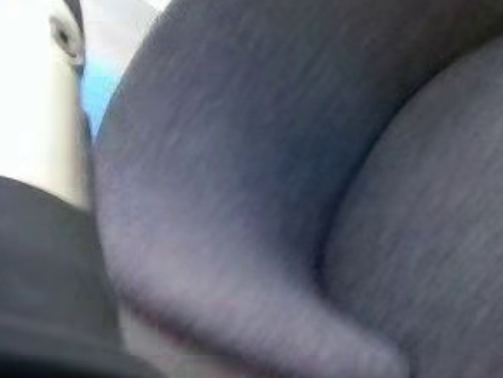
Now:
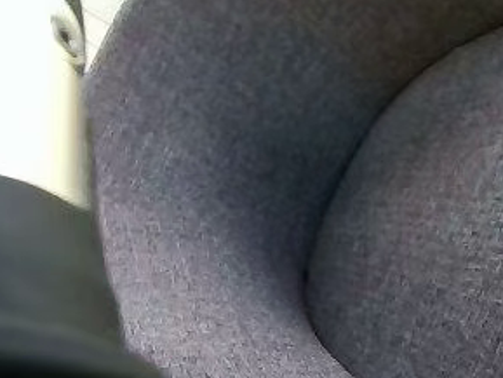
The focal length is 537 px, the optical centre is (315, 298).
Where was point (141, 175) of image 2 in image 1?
[165, 167]
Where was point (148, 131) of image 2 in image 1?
[174, 130]
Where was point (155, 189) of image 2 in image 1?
[178, 180]
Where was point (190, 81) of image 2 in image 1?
[215, 85]
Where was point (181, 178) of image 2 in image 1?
[203, 171]
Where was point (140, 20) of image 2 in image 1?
[170, 31]
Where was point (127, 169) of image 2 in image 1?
[153, 162]
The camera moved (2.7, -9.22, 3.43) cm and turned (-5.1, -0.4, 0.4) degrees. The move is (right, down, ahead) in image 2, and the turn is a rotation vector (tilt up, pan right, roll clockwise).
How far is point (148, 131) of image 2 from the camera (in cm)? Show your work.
In image 1: (174, 130)
Lens distortion: small
Corrected for the turn = (174, 130) rotated by (5.1, 0.4, -0.4) degrees = (172, 77)
Disparity in y = 77 - 131 = -54 px
Pixels from centre = 77 - 298 = -221 px
Depth = (focal length × move down - pixels from centre × move ahead) / disparity = (537 × (-9.22) - (-221) × 3.43) / (-54) = (-4951.14 - (-758.03)) / (-54) = -4193.11 / (-54) = 77.7 cm
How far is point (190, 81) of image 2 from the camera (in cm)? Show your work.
In image 1: (215, 85)
Lens distortion: small
Corrected for the turn = (215, 85) rotated by (5.1, 0.4, -0.4) degrees = (213, 29)
Disparity in y = 29 - 81 = -52 px
Pixels from centre = 29 - 298 = -269 px
Depth = (focal length × move down - pixels from centre × move ahead) / disparity = (537 × (-9.22) - (-269) × 3.43) / (-52) = (-4951.14 - (-922.67)) / (-52) = -4028.47 / (-52) = 77.5 cm
